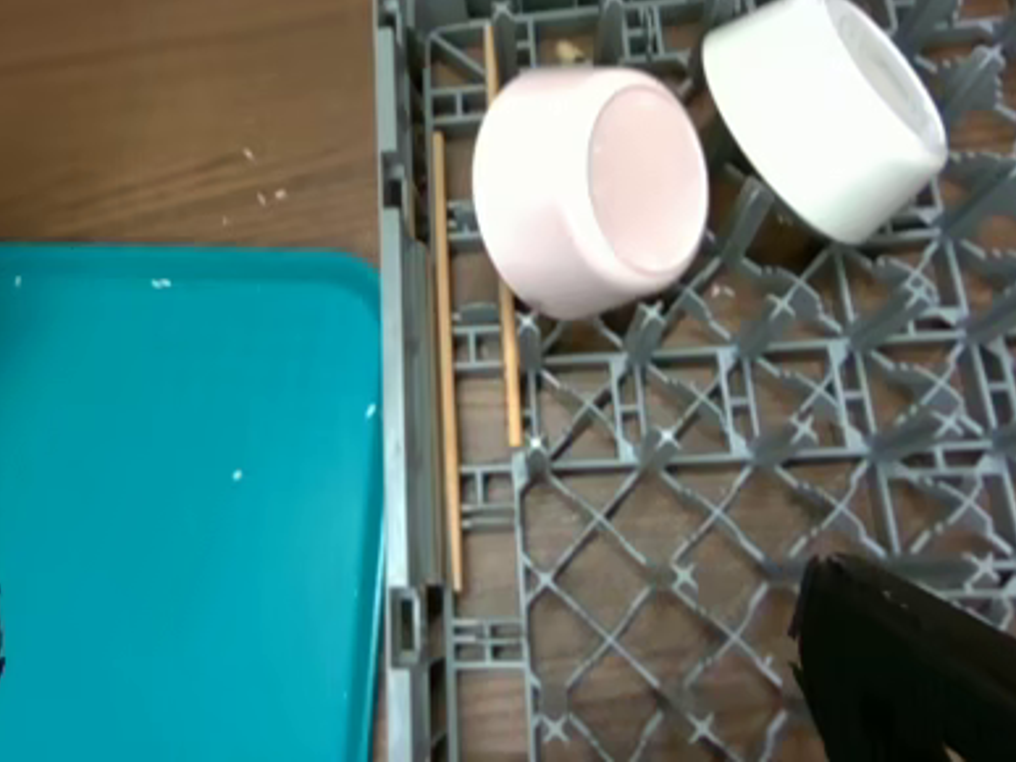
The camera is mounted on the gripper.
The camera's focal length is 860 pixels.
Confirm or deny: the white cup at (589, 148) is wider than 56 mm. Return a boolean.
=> True
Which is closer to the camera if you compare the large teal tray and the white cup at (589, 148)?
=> The white cup.
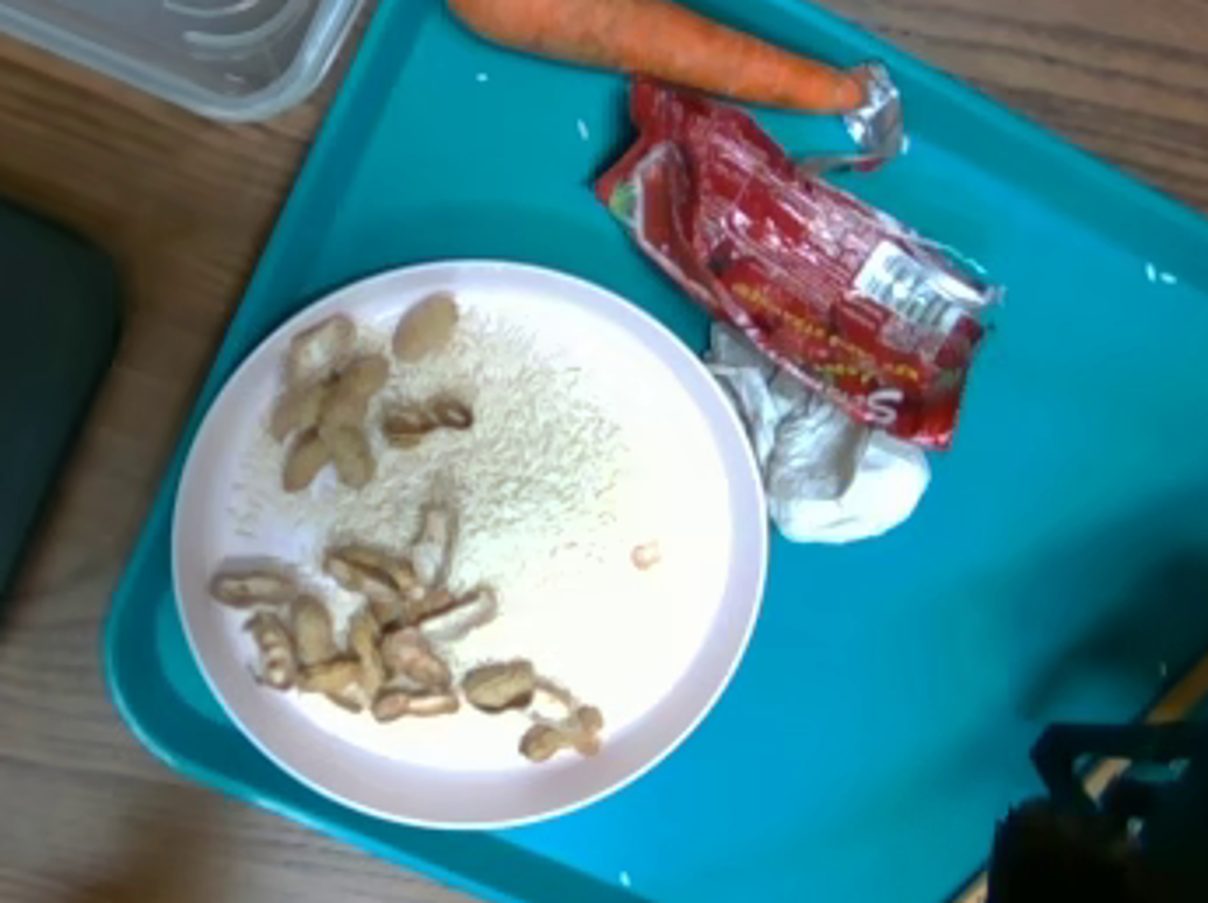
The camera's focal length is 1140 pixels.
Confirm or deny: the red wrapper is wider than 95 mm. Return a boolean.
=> False
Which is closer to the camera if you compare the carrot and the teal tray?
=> The carrot.
